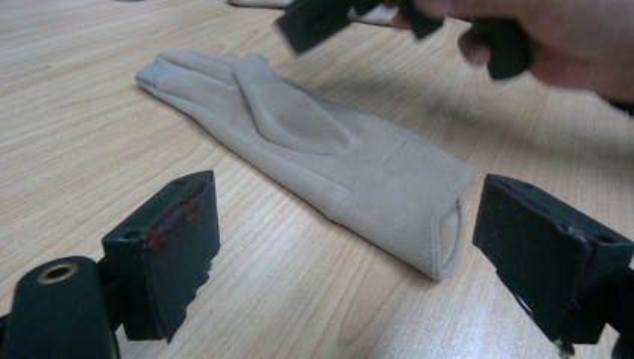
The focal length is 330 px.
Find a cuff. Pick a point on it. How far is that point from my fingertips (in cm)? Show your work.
Where the fingertips would meet: at (344, 201), depth ≈ 11.4 cm
Cuff: at (440, 231), depth ≈ 15.3 cm
Ahead = object depth − fingertip depth = 15.3 − 11.4 = 3.9 cm
Right of the fingertips ≈ 4.9 cm
Down from the fingertips ≈ 1.7 cm
Total distance = √(ahead² + right² + down²) = √(3.9² + 4.9² + 1.7²) = 6.5 cm
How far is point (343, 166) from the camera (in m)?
0.184
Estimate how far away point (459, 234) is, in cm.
16.2
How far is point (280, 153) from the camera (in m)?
0.191
